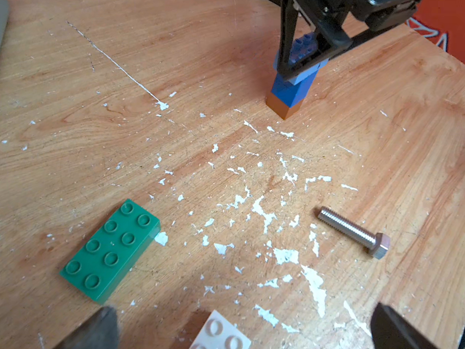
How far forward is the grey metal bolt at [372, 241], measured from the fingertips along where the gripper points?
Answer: About 0.120 m.
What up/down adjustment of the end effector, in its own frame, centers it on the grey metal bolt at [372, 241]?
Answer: Down by 0.070 m.
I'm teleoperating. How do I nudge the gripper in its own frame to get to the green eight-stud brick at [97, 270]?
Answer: Left by 0.099 m, down by 0.046 m, forward by 0.065 m.
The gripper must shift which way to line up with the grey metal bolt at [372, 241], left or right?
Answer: Right.
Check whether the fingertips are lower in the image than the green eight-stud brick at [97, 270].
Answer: Yes.
